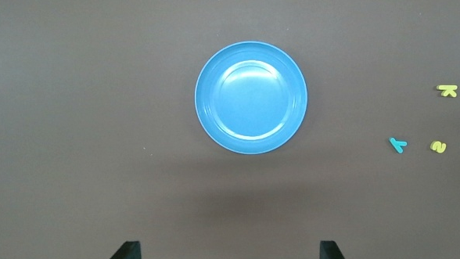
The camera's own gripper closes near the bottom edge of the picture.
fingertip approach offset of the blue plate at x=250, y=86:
39.3cm
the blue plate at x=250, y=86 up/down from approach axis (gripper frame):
up 11.2cm
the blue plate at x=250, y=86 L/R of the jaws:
right
